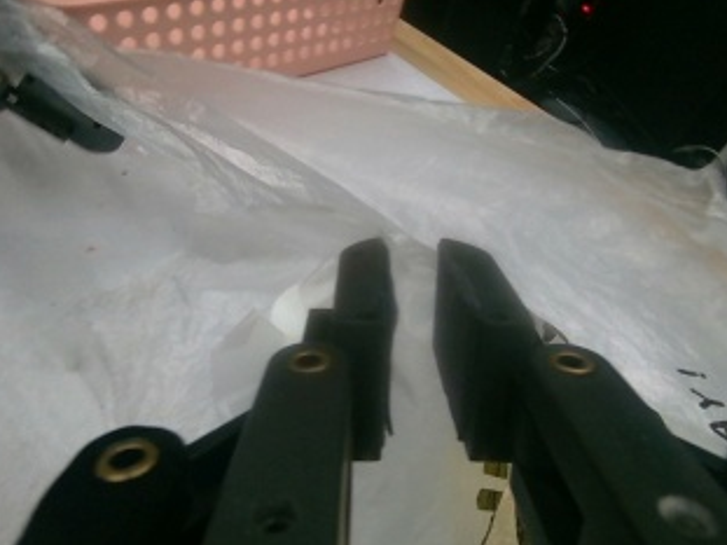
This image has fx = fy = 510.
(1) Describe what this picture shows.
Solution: A dark two-fingered gripper reaches over a crumpled, whitish translucent sheet, with a perforated basket and a dark area behind it.
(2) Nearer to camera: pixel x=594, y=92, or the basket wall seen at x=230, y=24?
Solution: basket wall seen at x=230, y=24
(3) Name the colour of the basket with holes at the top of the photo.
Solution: Pink
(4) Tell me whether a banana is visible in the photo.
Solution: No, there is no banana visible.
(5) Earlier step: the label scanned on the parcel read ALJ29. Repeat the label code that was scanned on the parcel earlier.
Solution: ALJ29
